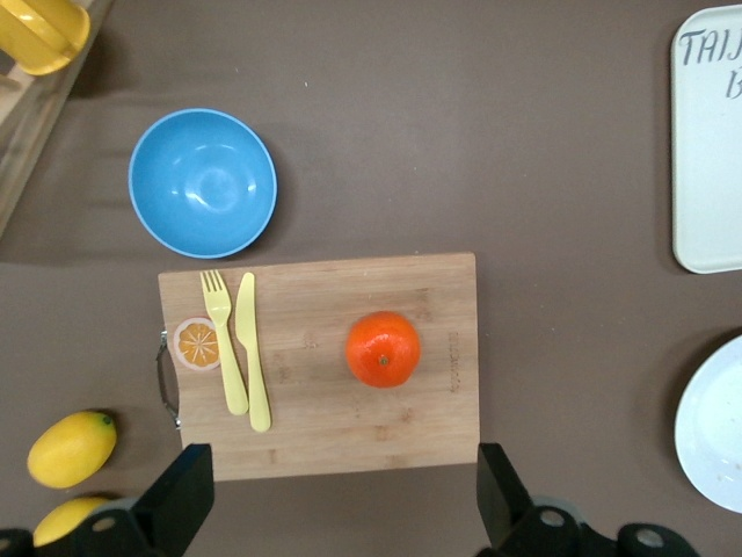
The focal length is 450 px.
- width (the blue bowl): 13.4 centimeters
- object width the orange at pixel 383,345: 7.1 centimeters
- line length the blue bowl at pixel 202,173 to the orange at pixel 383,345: 24.7 centimeters
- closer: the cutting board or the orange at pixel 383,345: The orange
